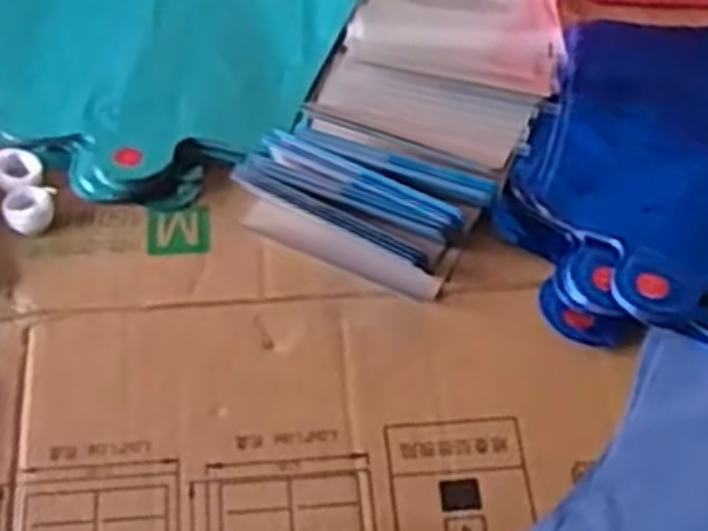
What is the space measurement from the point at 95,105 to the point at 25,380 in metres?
0.176

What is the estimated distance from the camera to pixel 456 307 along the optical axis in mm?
547

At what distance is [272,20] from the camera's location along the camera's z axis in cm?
65.8

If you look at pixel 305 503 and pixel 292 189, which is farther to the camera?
pixel 292 189

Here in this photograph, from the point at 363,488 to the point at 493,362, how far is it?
9.4 cm

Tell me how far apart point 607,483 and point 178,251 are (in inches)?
9.83

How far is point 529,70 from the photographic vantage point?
2.069ft

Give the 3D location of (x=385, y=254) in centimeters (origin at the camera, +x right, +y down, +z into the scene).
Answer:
(1.7, -0.6, 56.5)

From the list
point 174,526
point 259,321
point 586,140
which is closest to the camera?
point 174,526

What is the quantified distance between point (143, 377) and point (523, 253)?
8.26 inches

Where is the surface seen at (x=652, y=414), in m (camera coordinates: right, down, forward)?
(0.145, 0.072, 0.510)

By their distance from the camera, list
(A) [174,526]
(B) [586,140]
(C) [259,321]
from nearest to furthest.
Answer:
(A) [174,526] → (C) [259,321] → (B) [586,140]

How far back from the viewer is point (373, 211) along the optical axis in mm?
568

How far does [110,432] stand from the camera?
0.502 m

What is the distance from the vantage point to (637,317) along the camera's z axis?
0.531m

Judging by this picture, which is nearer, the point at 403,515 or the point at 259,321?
the point at 403,515

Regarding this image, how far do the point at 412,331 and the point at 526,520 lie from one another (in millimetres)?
113

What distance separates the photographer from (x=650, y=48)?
685 mm

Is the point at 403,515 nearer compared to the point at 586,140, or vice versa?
the point at 403,515

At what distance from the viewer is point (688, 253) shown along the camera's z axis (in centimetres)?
55.5

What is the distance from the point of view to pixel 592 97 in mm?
615

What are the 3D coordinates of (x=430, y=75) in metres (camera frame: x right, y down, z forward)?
(0.045, -0.112, 0.629)
